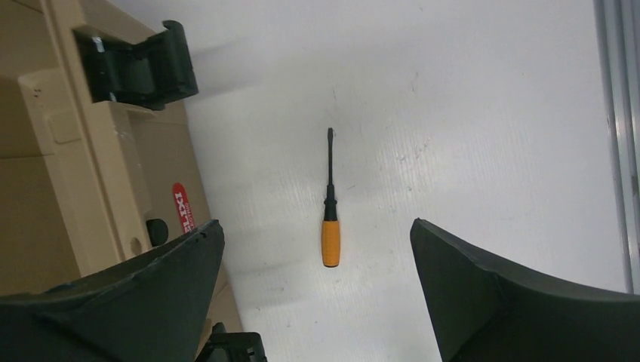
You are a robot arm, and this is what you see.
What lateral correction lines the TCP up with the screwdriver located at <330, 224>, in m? 0.010 meters right
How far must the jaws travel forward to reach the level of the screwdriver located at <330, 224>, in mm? 118 millimeters
